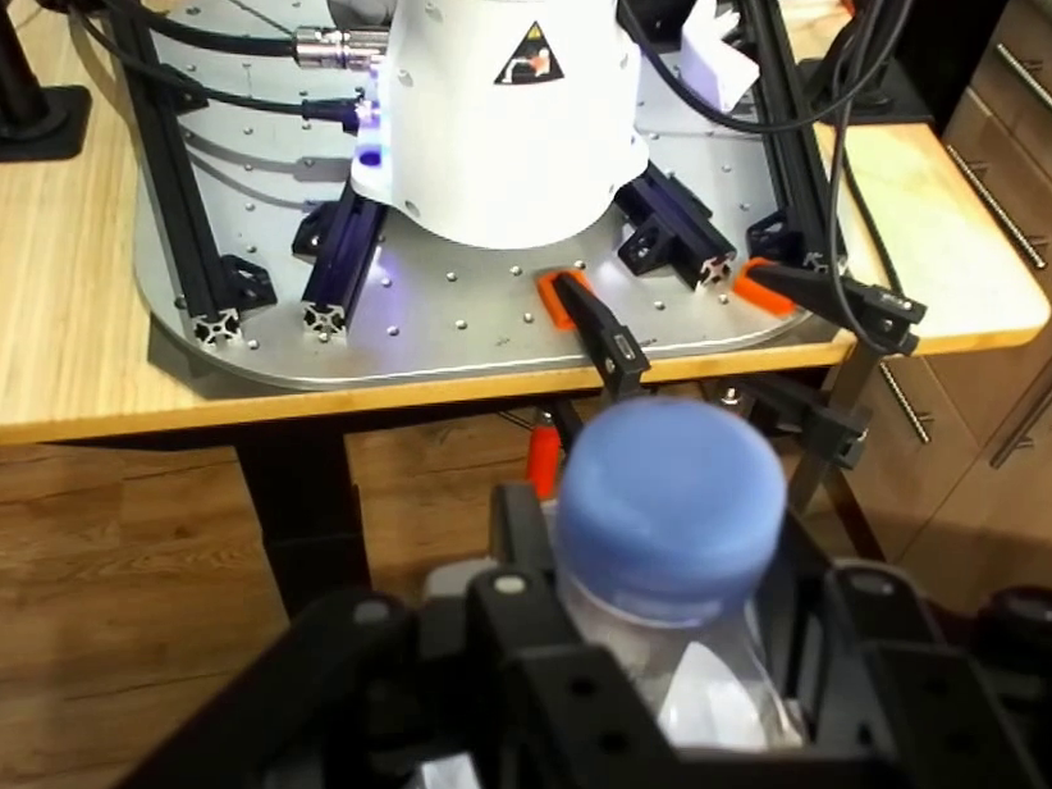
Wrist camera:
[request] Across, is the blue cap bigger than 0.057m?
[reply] no
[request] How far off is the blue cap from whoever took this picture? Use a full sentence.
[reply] The blue cap has a depth from the camera of 0.151m.
